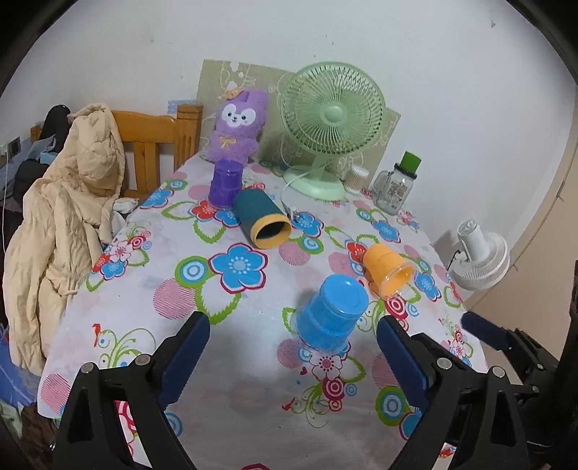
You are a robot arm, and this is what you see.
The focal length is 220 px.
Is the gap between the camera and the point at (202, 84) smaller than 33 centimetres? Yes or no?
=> no
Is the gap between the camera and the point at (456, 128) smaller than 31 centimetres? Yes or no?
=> no
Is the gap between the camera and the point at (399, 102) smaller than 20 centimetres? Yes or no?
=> no
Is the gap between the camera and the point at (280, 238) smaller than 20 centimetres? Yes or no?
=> no
